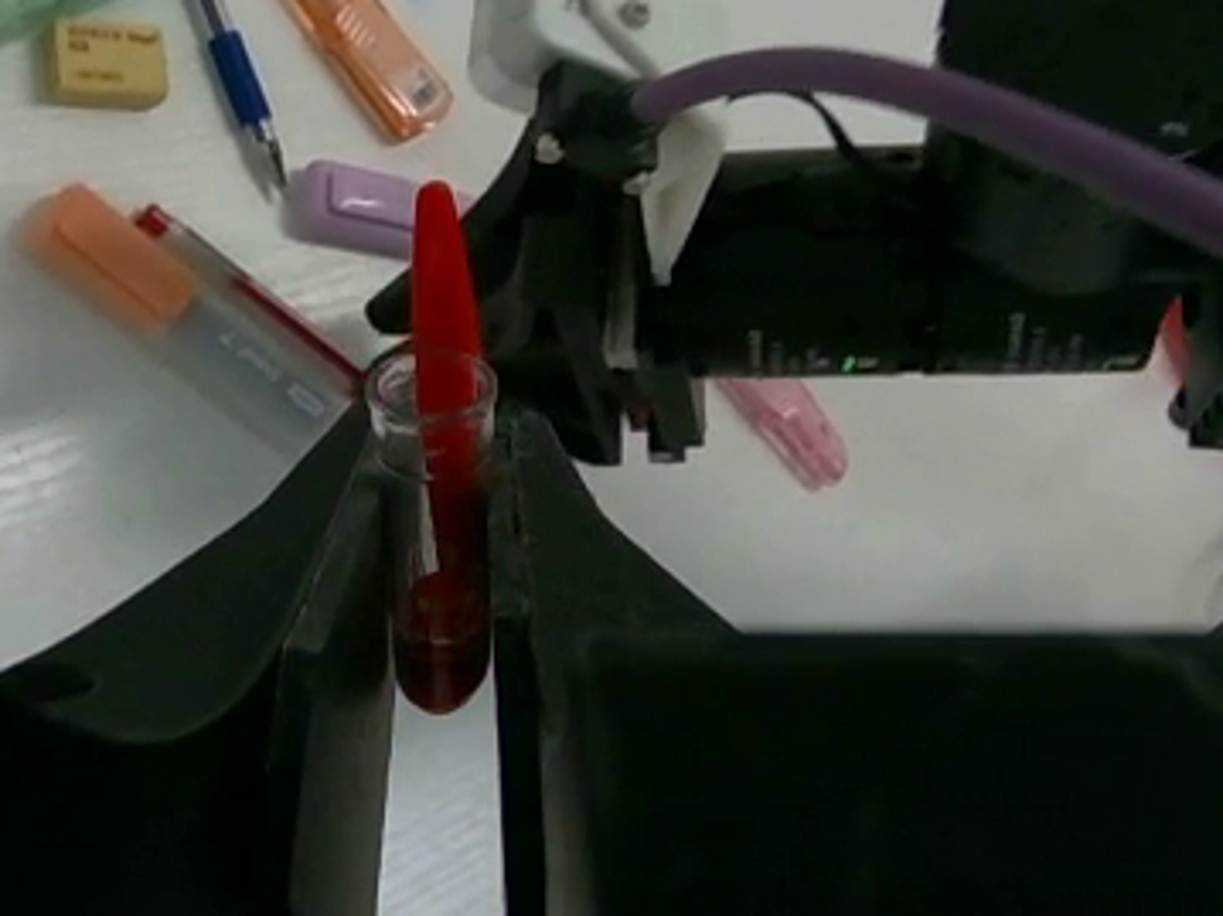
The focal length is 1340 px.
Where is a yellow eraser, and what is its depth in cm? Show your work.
Position in the image: (103, 66)
Edges: (49, 64), (165, 64)
Size in pixels = 165 − 49 = 116 px
True size ≈ 3.2 cm
Distance from the camera = focal length × true size ÷ size in pixels = 1340 × 3.2 ÷ 116 = 37.0 cm
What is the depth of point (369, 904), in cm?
11.7
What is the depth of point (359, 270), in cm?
42.7
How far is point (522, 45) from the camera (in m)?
0.237
